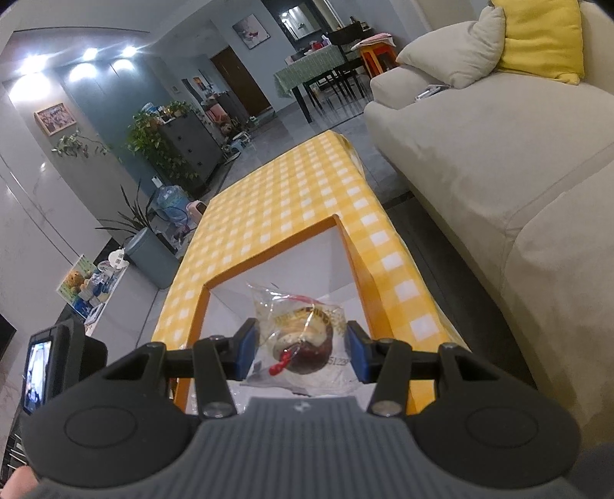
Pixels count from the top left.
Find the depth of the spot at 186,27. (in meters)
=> 3.36m
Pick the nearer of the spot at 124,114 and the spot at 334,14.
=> The spot at 124,114
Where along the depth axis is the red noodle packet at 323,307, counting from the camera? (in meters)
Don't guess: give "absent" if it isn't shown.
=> absent
